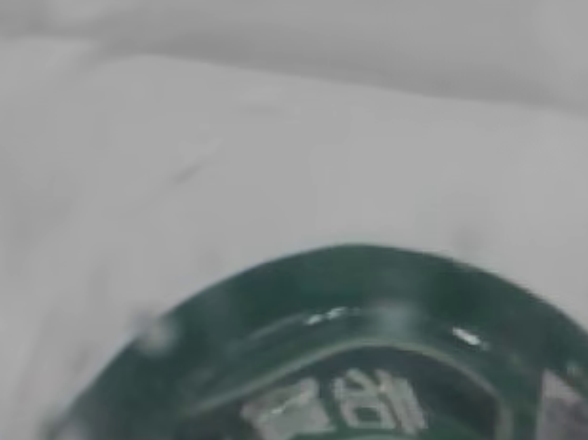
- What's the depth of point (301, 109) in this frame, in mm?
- 390 millimeters
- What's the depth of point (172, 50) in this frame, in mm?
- 428 millimeters
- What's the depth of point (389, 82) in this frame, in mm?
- 412 millimeters
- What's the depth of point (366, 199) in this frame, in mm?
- 334 millimeters
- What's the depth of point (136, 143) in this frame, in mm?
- 357 millimeters
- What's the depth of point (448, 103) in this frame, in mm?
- 395 millimeters
